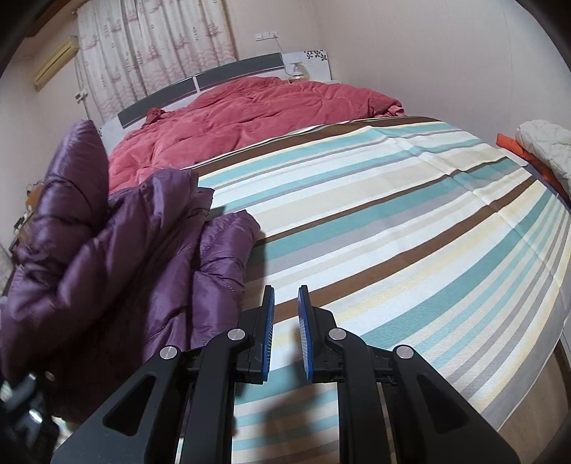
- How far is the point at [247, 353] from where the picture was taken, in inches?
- Around 2.5 in.
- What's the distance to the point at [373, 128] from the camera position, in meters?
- Around 0.386 m.
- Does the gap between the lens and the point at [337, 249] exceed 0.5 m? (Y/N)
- N.
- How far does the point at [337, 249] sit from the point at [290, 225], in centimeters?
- Around 5.9 cm.
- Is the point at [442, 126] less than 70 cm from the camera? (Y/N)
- Y.
